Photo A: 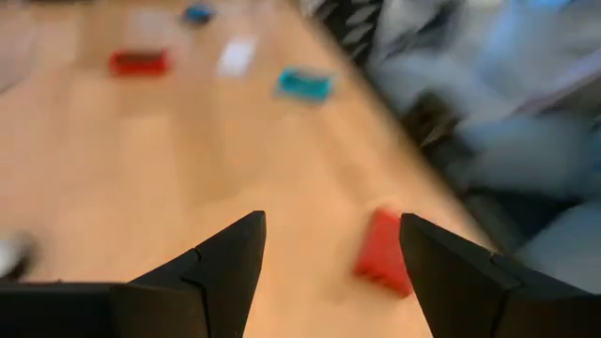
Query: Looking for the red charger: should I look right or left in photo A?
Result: left
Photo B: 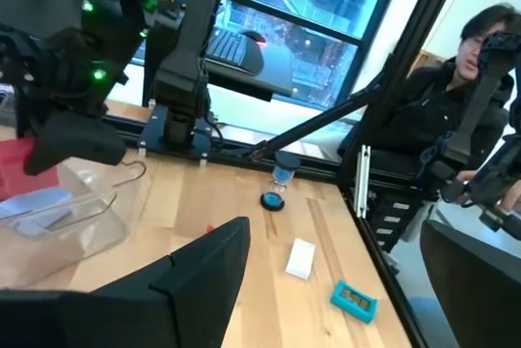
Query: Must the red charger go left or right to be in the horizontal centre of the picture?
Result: right
